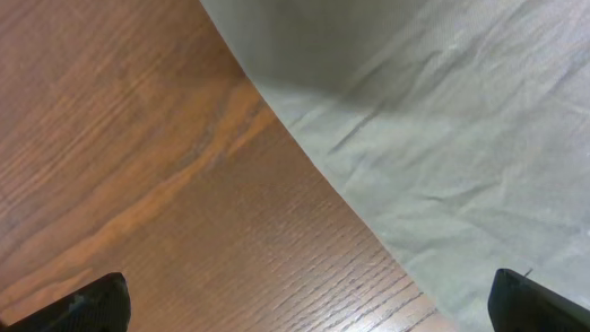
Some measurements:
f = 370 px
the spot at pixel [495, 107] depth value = 206 mm.
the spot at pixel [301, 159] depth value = 245 mm.
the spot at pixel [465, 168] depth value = 214 mm.
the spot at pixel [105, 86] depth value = 276 mm.
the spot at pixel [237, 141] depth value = 254 mm.
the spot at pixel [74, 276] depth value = 284 mm.
